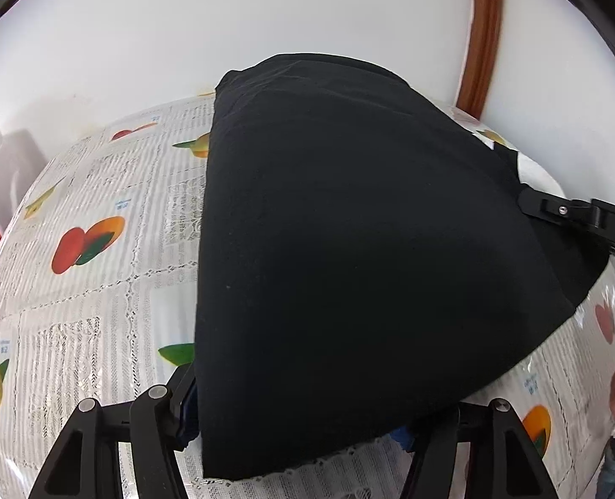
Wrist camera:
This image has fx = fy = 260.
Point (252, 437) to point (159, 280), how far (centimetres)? 11.8 centimetres
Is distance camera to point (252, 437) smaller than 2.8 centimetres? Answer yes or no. No
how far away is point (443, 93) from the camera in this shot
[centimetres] 51.3 centimetres
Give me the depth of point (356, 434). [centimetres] 6.2 centimetres
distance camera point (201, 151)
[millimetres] 246 millimetres
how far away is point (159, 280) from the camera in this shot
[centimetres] 14.2 centimetres
